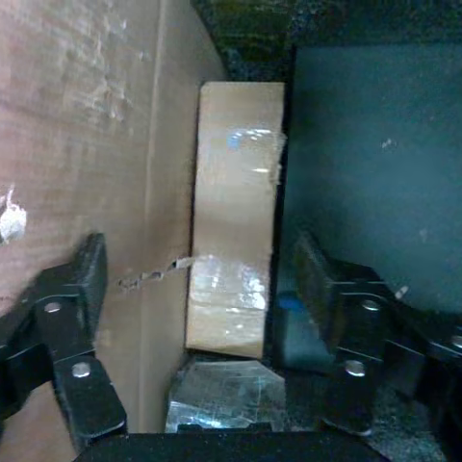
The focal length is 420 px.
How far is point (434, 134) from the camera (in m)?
0.25
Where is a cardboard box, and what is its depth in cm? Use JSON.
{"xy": [242, 106], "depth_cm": 26.9}
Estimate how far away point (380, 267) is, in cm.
26.8
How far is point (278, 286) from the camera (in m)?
0.28
